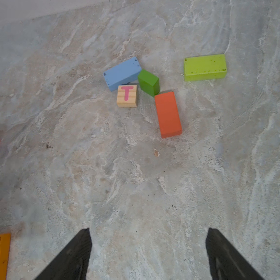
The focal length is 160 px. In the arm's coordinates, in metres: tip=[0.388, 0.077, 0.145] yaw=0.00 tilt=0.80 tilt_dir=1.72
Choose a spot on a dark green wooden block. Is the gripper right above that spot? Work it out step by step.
Dark green wooden block: pixel (149, 83)
Going straight down, the gripper lands at: (161, 219)
Gap right in the picture ≈ -0.009 m
Gap up in the picture ≈ 0.174 m
Picture right, in the arm's axes = (cos(yaw), sin(yaw)) = (cos(0.00), sin(0.00)) = (1.000, 0.000)
Picture up, in the arm's axes = (-sin(yaw), cos(yaw)) = (0.000, 1.000)
Move = gap right × picture right + gap up × picture up = -0.009 × (1.000, 0.000) + 0.174 × (0.000, 1.000) = (-0.009, 0.174) m
Target = tip + move = (0.388, 0.077) + (-0.009, 0.174) = (0.379, 0.251) m
Length of the move = √((-0.009)² + 0.174²) = 0.174 m
Lined up (within 0.02 m)? 0.174 ≥ 0.02, so no
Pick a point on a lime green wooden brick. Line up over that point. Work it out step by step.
Lime green wooden brick: pixel (205, 66)
Going straight down, the gripper lands at: (161, 219)
Gap right in the picture ≈ 0.076 m
Gap up in the picture ≈ 0.202 m
Picture right, in the arm's axes = (cos(yaw), sin(yaw)) = (cos(0.00), sin(0.00)) = (1.000, 0.000)
Picture up, in the arm's axes = (-sin(yaw), cos(yaw)) = (0.000, 1.000)
Move = gap right × picture right + gap up × picture up = 0.076 × (1.000, 0.000) + 0.202 × (0.000, 1.000) = (0.076, 0.202) m
Target = tip + move = (0.388, 0.077) + (0.076, 0.202) = (0.464, 0.279) m
Length of the move = √(0.076² + 0.202²) = 0.216 m
Lined up already (within 0.02 m)? 0.216 ≥ 0.02, so no
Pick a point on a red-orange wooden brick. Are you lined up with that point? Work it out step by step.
Red-orange wooden brick: pixel (168, 115)
Going straight down, the gripper lands at: (161, 219)
Gap right in the picture ≈ 0.016 m
Gap up in the picture ≈ 0.131 m
Picture right, in the arm's axes = (cos(yaw), sin(yaw)) = (cos(0.00), sin(0.00)) = (1.000, 0.000)
Picture up, in the arm's axes = (-sin(yaw), cos(yaw)) = (0.000, 1.000)
Move = gap right × picture right + gap up × picture up = 0.016 × (1.000, 0.000) + 0.131 × (0.000, 1.000) = (0.016, 0.131) m
Target = tip + move = (0.388, 0.077) + (0.016, 0.131) = (0.404, 0.208) m
Length of the move = √(0.016² + 0.131²) = 0.132 m
Lined up (within 0.02 m)? 0.132 ≥ 0.02, so no
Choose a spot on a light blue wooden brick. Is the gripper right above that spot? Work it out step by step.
Light blue wooden brick: pixel (121, 74)
Going straight down, the gripper lands at: (161, 219)
Gap right in the picture ≈ -0.055 m
Gap up in the picture ≈ 0.205 m
Picture right, in the arm's axes = (cos(yaw), sin(yaw)) = (cos(0.00), sin(0.00)) = (1.000, 0.000)
Picture up, in the arm's axes = (-sin(yaw), cos(yaw)) = (0.000, 1.000)
Move = gap right × picture right + gap up × picture up = -0.055 × (1.000, 0.000) + 0.205 × (0.000, 1.000) = (-0.055, 0.205) m
Target = tip + move = (0.388, 0.077) + (-0.055, 0.205) = (0.333, 0.282) m
Length of the move = √((-0.055)² + 0.205²) = 0.212 m
Lined up (within 0.02 m)? 0.212 ≥ 0.02, so no
